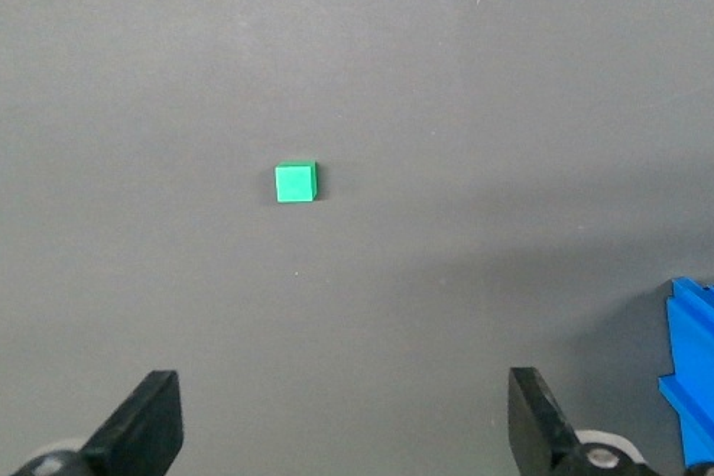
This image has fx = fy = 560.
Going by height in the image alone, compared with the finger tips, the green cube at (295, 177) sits higher.
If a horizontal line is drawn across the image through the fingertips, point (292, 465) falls below it.
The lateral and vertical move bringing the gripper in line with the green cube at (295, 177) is 77 millimeters to the left and 44 millimeters up.
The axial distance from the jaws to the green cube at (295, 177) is 403 millimeters.
